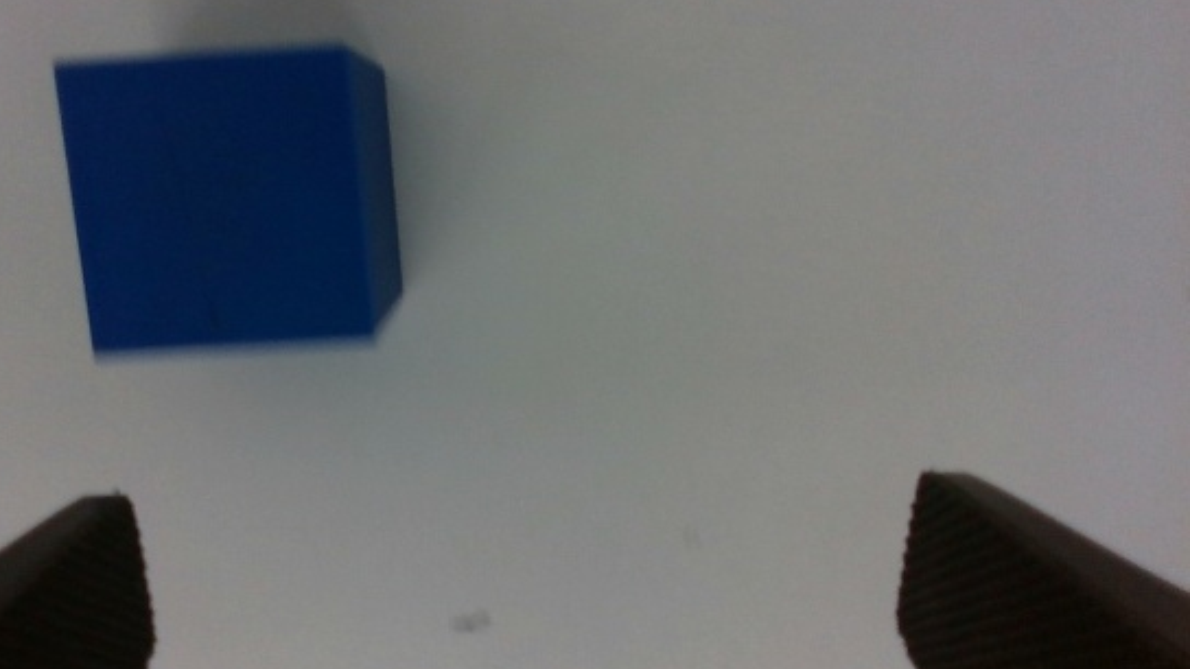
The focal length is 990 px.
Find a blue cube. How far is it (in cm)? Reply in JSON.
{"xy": [230, 156], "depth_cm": 16.9}
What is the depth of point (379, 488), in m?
0.23
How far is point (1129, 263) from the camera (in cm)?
21.7
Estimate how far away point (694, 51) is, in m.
0.21
